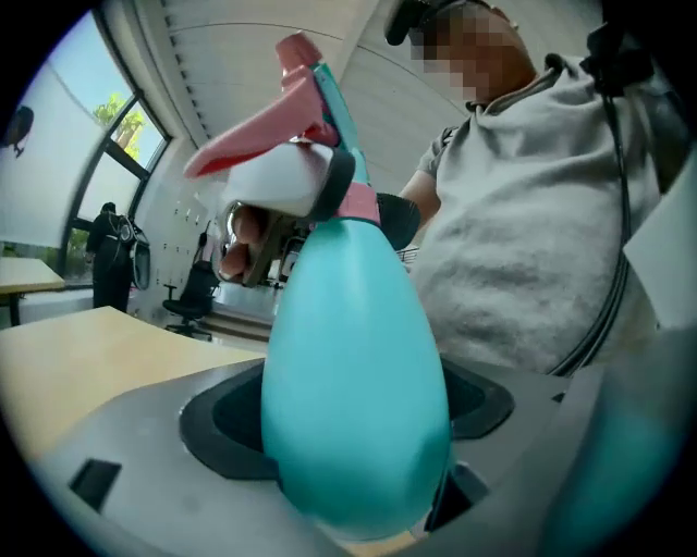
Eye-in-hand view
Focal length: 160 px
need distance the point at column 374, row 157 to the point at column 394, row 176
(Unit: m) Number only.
0.49
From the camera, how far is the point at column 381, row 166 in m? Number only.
2.16
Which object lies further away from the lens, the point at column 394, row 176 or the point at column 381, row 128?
point at column 394, row 176
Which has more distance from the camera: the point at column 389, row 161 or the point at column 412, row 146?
point at column 389, row 161
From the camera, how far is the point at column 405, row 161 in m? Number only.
1.94
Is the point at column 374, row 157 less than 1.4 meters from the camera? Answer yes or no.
No
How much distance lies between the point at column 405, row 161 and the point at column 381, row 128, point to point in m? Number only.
0.60
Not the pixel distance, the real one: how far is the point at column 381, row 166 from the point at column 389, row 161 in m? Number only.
0.17
